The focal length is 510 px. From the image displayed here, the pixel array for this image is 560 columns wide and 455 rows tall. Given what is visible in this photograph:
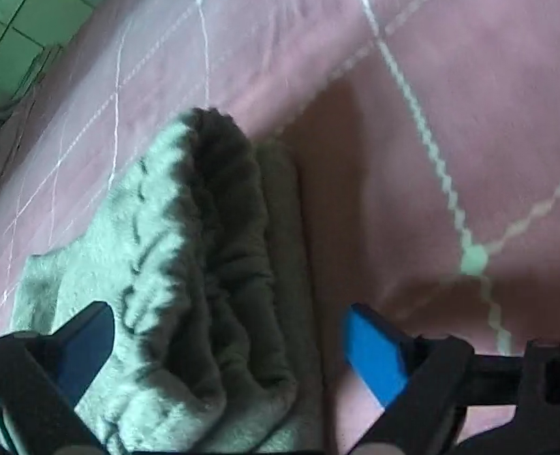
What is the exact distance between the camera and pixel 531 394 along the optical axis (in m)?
0.073

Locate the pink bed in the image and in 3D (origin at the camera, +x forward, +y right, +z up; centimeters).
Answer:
[550, 37], at (14.5, 9.3, 6.2)

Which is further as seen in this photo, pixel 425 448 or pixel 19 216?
pixel 19 216

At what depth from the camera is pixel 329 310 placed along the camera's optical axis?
0.174 m

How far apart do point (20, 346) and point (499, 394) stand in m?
0.090

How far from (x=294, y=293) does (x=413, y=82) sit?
9.5 centimetres

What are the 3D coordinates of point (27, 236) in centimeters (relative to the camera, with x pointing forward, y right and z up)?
(61.2, -33.2, -1.4)

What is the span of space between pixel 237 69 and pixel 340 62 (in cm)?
11.3

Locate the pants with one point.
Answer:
(203, 262)

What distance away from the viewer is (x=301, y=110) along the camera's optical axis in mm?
247

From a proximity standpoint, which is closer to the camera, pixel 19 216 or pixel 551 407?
pixel 551 407

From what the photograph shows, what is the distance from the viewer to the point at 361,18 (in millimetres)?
242

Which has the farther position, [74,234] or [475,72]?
[74,234]

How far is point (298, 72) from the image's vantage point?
26.6 cm

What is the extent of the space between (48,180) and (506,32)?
2.029 feet

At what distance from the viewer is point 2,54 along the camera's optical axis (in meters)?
1.833

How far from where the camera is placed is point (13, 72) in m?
1.902

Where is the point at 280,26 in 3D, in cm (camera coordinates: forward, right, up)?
(31.0, 0.2, 12.9)

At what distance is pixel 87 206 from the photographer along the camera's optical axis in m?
0.461
